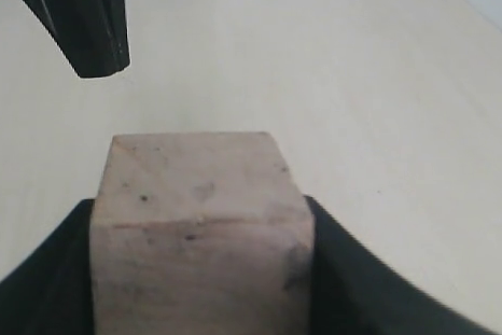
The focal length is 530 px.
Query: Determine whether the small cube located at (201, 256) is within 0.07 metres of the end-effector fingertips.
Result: Yes.
